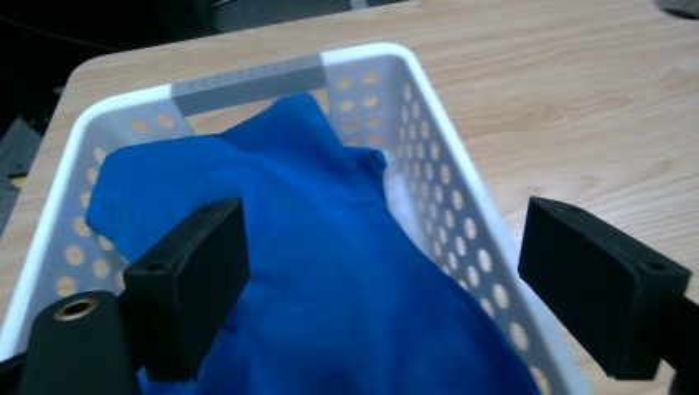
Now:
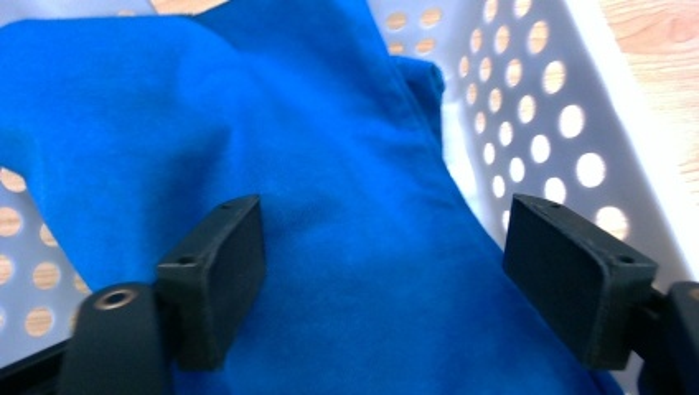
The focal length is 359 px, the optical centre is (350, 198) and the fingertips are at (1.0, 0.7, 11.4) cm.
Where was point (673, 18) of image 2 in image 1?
[547, 106]
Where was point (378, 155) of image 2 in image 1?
[342, 211]
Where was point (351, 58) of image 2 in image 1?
[318, 150]
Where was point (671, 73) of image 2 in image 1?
[550, 141]
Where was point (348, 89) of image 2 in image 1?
[319, 170]
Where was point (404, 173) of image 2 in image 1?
[362, 222]
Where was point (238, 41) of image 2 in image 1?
[246, 147]
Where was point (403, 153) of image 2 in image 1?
[359, 209]
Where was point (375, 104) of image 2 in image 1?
[337, 177]
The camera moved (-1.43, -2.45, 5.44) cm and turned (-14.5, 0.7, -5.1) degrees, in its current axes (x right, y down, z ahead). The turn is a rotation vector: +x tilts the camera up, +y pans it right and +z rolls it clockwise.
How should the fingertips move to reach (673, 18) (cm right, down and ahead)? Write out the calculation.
In image 1: (547, 106)
Lens distortion: small
With the camera's turn undone = (547, 106) rotated by (14.5, -0.7, 5.1) degrees = (573, 22)
Shift in x = 573 - 673 = -100 px
Pixels from centre = 573 - 350 = 223 px
Depth = (focal length × move right - pixels from centre × move ahead) / shift = (359 × (-1.43) - 223 × 5.44) / (-100) = (-513.37 - 1213.12) / (-100) = -1726.49 / (-100) = 17.3 cm
Right of the camera = (x - centre x) × depth / focal length = (673 - 350) × 17.3 / 359 = 15.6 cm
Down from the camera = (y - centre y) × depth / focal length = (18 - 198) × 17.3 / 359 = -8.7 cm
Offset = (right, down, depth) - fingertips = (15.6, -8.7, 17.3) - (1.0, 0.7, 11.4) = (14.6, -9.4, 5.9) cm
Is that point where the fingertips would close? no
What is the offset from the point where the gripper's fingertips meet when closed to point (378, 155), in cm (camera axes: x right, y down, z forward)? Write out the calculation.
In image 1: (342, 211)
Lens distortion: small
With the camera's turn undone = (342, 211) rotated by (14.5, -0.7, 5.1) degrees = (340, 118)
Shift in x = 340 - 378 = -38 px
Pixels from centre = 340 - 350 = -10 px
Depth = (focal length × move right - pixels from centre × move ahead) / shift = (359 × (-1.43) - (-10) × 5.44) / (-38) = (-513.37 - (-54.4)) / (-38) = -458.97 / (-38) = 12.1 cm
Right of the camera = (x - centre x) × depth / focal length = (378 - 350) × 12.1 / 359 = 0.9 cm
Down from the camera = (y - centre y) × depth / focal length = (155 - 198) × 12.1 / 359 = -1.4 cm
Offset = (right, down, depth) - fingertips = (0.9, -1.4, 12.1) - (1.0, 0.7, 11.4) = (-0.1, -2.1, 0.7) cm
Is that point where the fingertips would close? no
